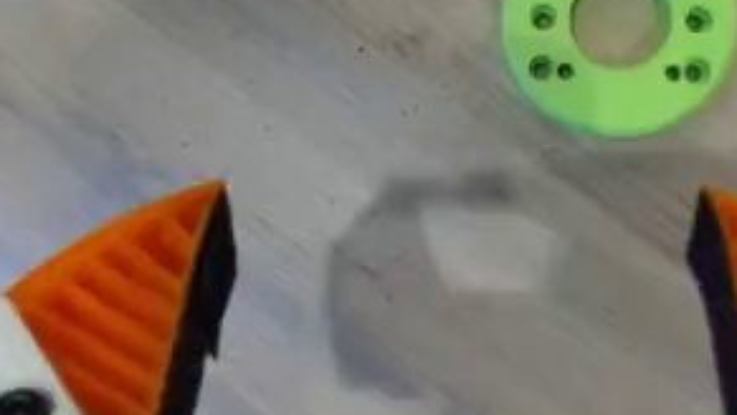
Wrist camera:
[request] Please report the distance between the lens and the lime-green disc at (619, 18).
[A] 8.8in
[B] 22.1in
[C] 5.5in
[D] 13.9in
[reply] [D] 13.9in
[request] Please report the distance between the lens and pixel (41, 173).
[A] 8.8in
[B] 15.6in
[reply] [B] 15.6in
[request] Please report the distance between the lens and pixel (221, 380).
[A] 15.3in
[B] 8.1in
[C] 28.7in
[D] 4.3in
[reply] [A] 15.3in
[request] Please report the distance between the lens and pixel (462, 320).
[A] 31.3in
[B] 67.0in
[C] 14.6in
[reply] [C] 14.6in
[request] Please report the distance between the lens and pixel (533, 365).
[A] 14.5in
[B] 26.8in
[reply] [A] 14.5in
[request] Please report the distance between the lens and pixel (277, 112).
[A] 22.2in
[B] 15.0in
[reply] [B] 15.0in
